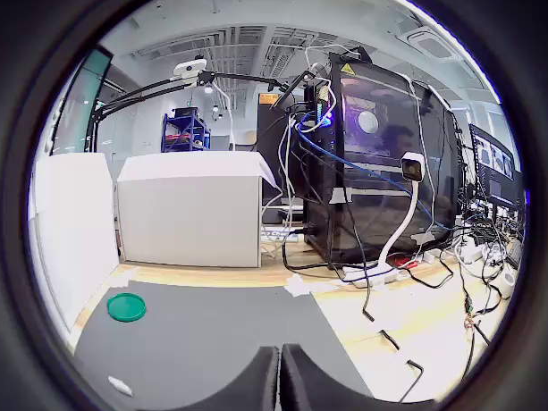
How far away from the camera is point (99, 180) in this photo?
0.385 m

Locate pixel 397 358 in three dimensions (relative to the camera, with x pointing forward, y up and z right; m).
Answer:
(0.203, -0.185, 0.150)

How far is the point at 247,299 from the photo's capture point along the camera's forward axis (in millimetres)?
388

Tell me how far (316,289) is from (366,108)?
38.5cm

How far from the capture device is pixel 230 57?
12.787 feet

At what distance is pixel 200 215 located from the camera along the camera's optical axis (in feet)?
1.621

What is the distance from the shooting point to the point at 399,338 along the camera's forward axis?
247 millimetres

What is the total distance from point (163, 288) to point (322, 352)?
30.4 cm

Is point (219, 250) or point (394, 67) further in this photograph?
point (394, 67)

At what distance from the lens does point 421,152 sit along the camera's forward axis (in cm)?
51.2

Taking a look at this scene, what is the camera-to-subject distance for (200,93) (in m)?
4.937

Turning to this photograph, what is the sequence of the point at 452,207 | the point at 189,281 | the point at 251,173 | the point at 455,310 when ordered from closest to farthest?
the point at 455,310 → the point at 189,281 → the point at 251,173 → the point at 452,207

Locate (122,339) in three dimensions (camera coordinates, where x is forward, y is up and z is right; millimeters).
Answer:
(217, -181, -210)

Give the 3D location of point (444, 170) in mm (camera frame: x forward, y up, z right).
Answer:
(532, 107, 482)

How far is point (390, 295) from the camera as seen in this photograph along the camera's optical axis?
0.375m

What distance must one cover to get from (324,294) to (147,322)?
30.3 centimetres

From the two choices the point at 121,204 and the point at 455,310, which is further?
the point at 121,204

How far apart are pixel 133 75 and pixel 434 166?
14.398ft

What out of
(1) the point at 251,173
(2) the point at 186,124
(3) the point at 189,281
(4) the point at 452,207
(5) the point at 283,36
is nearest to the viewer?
(3) the point at 189,281

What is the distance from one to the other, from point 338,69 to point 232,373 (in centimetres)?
57.5

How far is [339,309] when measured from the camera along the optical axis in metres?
0.351

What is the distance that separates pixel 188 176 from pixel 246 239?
175mm

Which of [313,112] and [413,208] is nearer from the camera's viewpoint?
[413,208]
